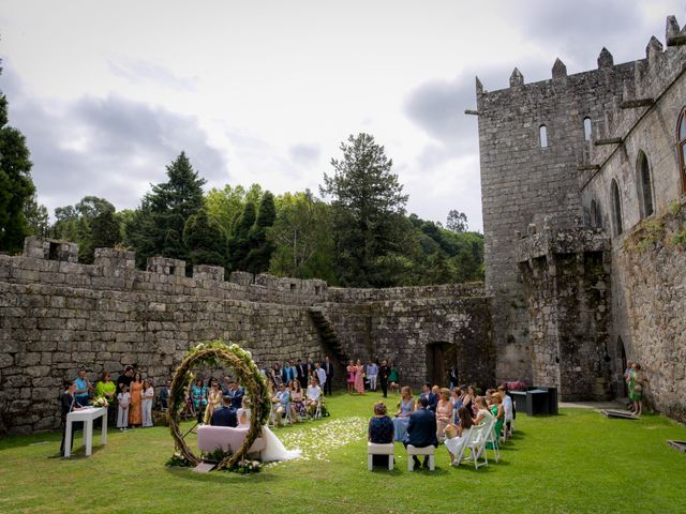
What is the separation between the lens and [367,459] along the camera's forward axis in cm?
907

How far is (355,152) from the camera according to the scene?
35094 mm

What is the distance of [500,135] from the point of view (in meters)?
22.4

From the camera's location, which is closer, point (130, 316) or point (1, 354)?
point (1, 354)

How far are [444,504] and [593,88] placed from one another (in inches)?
776

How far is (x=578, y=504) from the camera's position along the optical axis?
6520 mm

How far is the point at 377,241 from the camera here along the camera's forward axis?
3312 cm

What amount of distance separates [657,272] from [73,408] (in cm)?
1360

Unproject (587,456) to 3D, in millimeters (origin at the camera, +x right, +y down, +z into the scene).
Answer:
(4327, 3531, 9164)

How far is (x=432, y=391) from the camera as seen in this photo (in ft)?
39.6

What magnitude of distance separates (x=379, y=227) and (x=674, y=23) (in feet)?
70.8

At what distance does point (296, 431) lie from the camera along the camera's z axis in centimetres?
1216

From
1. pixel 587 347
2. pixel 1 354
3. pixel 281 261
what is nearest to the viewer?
pixel 1 354

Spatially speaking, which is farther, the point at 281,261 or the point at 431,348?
the point at 281,261

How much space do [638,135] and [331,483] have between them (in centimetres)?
1260

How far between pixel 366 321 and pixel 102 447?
553 inches

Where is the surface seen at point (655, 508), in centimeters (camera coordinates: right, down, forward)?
(386, 311, 641)

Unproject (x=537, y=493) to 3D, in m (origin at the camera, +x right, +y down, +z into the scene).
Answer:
(2.63, 3.20, 7.02)

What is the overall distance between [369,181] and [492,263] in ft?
46.2

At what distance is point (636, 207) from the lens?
576 inches

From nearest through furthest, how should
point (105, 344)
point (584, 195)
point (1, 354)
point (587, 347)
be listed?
point (1, 354) → point (105, 344) → point (587, 347) → point (584, 195)

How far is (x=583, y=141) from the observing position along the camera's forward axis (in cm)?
2103

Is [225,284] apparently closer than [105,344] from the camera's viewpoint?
No
